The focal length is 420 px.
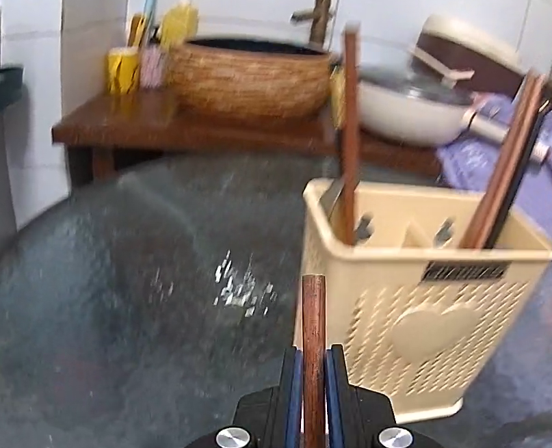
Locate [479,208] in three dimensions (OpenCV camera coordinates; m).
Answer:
(0.136, -0.011, 0.258)

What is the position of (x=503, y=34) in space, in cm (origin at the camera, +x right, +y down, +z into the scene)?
(69.2, -60.9, 107.6)

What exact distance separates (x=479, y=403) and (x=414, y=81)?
71.3cm

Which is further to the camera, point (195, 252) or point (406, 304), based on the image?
point (195, 252)

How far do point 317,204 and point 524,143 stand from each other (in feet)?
0.51

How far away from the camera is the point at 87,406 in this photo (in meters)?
0.26

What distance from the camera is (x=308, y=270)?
239 mm

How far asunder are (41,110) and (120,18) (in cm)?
38.8

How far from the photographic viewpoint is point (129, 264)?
41.2cm

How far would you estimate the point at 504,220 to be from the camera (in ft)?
0.82

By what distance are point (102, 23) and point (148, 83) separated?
0.21m

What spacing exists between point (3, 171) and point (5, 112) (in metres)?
0.14

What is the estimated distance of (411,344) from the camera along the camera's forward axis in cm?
22.4

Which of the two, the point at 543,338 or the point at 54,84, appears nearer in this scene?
the point at 543,338

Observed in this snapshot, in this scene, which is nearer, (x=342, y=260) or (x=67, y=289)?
(x=342, y=260)

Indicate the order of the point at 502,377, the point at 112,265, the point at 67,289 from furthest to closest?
1. the point at 112,265
2. the point at 67,289
3. the point at 502,377

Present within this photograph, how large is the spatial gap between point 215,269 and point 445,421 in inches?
10.22

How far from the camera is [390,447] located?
63mm

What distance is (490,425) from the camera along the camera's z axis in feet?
0.90

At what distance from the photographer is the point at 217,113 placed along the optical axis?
0.82 metres

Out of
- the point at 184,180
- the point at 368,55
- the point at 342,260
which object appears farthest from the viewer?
the point at 368,55

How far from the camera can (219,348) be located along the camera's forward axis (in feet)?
1.08

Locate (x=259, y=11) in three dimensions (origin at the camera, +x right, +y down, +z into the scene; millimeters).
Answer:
(-57, -594, 1067)
